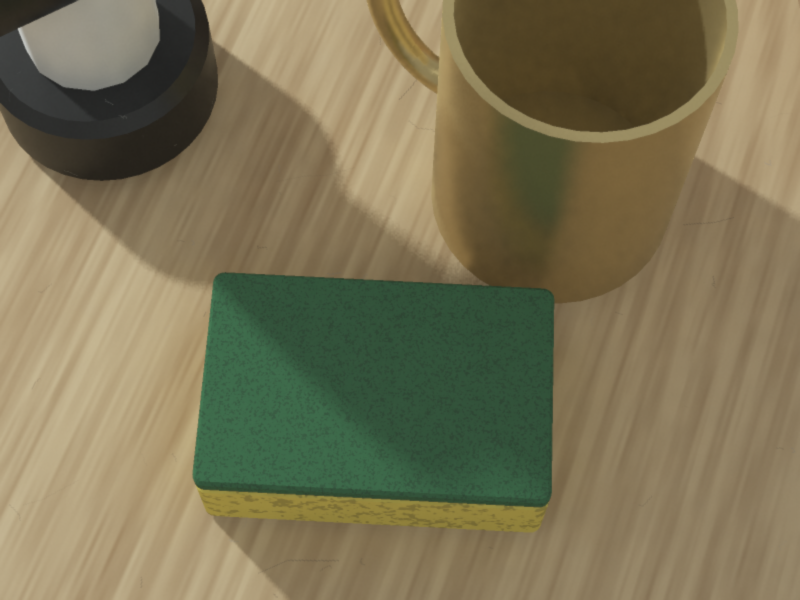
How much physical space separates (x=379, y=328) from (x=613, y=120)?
0.119 metres

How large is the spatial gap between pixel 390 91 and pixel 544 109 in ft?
0.169

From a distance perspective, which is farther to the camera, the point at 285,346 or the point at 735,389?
the point at 735,389

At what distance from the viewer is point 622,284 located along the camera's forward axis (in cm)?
48.3

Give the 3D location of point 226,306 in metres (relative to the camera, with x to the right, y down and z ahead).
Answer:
(-0.050, 0.002, 0.442)

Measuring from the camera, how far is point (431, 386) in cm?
43.3

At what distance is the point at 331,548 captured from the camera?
450 millimetres

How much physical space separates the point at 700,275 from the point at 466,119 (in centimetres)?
11.6

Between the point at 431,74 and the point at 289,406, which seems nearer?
the point at 289,406

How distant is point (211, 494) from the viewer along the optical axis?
43.0 centimetres

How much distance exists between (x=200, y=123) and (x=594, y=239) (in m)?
0.138

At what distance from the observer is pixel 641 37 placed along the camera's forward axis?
461 mm

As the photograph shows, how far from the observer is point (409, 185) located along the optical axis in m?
0.497

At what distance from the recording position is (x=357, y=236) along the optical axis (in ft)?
1.605

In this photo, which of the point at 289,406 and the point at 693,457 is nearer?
the point at 289,406

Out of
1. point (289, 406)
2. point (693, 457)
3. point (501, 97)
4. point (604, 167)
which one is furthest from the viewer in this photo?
point (501, 97)

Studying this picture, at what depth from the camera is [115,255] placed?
1.594 ft

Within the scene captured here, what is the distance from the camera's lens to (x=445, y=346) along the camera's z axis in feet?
1.436

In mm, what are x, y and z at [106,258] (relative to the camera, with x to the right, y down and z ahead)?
(-93, -13, 486)

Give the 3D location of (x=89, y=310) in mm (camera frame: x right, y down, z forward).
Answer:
(-97, 3, 478)

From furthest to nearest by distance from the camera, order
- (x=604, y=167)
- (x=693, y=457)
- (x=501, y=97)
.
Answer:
(x=501, y=97) → (x=693, y=457) → (x=604, y=167)

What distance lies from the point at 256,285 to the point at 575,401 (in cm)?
10.4

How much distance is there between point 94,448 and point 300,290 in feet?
0.264
